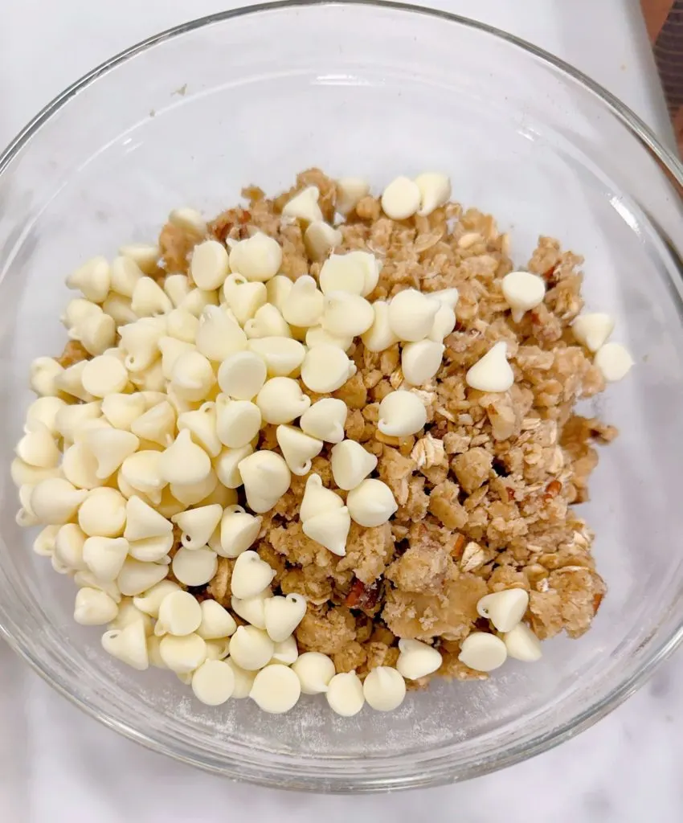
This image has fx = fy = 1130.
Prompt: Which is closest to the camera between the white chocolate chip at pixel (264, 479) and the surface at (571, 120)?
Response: the white chocolate chip at pixel (264, 479)

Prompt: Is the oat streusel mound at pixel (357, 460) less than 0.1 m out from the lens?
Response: no

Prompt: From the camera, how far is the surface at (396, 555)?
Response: 0.250 m

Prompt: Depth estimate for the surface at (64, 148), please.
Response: 0.295 m

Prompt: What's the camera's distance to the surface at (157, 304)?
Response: 0.269 m

